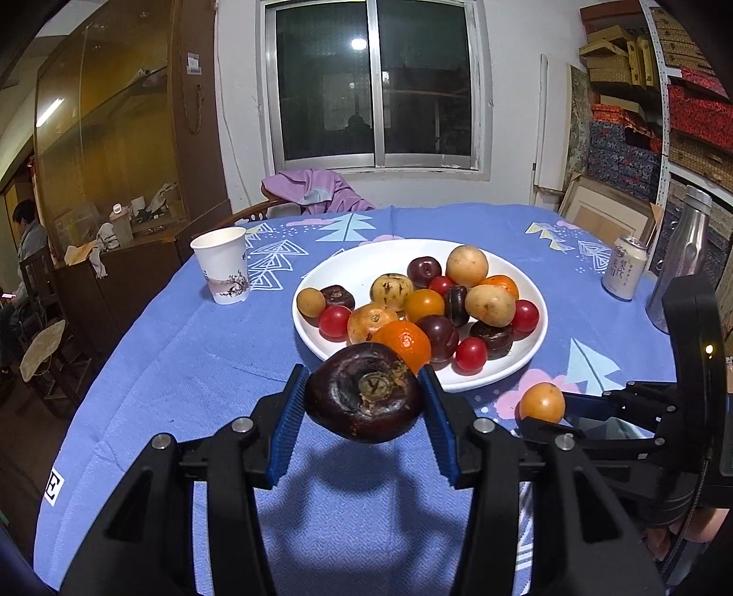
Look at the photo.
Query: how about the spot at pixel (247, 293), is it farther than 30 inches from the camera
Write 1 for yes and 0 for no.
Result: 0
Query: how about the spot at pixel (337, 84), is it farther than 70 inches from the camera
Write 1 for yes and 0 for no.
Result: 0
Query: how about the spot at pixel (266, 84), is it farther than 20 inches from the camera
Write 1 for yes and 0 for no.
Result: 1
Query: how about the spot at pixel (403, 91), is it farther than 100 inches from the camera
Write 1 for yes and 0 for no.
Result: 0
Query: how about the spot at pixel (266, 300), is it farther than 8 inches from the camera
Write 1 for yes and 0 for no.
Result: 1
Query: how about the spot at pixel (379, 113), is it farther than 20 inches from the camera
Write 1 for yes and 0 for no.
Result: 1
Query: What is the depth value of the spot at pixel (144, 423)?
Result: 6.9 inches
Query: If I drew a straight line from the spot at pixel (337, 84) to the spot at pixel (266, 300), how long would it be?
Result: 54.9 inches
